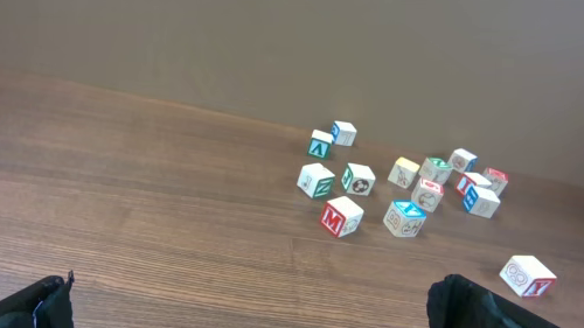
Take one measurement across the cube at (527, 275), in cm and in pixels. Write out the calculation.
True span ≈ 4.0 cm
Edges: (514, 290), (540, 262)
Apparent span = √((540 - 514)² + (290 - 262)²) = 38 px
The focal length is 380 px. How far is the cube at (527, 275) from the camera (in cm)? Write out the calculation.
Depth = focal length · true span / apparent span = 380 · 4.0 / 38 = 40.0 cm
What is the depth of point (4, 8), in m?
0.544
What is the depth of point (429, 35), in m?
0.566
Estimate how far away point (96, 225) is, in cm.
34.1
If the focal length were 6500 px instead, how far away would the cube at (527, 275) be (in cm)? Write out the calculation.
Depth = focal length · true span / apparent span = 6500 · 4.0 / 38 = 684.2 cm
